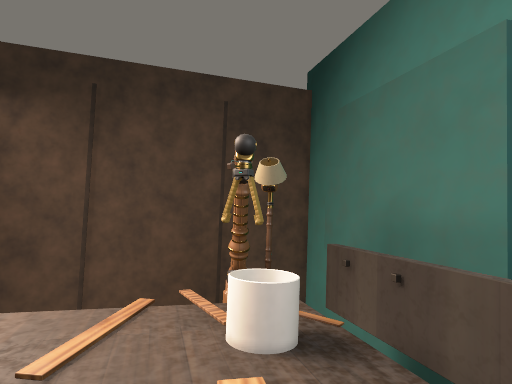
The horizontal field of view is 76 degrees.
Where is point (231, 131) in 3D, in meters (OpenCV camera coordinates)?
(-0.246, -0.607, 3.303)

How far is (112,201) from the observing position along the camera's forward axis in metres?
2.953

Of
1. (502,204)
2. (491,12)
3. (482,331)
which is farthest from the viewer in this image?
(491,12)

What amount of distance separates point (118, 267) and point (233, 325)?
6.635ft

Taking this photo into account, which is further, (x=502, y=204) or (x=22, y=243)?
(x=22, y=243)

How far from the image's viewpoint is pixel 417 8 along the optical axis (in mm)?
2147

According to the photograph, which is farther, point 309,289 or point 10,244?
point 309,289

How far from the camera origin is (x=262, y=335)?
1.228 meters

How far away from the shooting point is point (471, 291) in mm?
1133

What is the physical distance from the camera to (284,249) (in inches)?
134.45

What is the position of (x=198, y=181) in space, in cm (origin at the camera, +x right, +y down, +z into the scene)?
(-55.6, -10.2, 318.5)

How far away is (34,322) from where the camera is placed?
1456 millimetres

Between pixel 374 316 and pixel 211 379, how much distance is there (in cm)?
92.8

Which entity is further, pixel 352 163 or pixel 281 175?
pixel 352 163

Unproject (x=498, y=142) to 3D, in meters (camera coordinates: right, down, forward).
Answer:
(1.125, -0.230, 1.527)

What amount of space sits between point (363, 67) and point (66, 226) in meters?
2.838

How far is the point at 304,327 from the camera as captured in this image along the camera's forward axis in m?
1.525

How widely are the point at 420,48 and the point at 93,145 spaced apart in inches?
105.34

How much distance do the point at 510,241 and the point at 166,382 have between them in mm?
1527

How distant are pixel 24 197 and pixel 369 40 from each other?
311.2 centimetres

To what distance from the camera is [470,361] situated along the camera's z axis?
1.123 metres

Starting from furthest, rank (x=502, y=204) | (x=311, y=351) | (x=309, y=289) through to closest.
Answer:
(x=309, y=289) → (x=502, y=204) → (x=311, y=351)

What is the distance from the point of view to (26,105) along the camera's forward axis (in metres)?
2.788
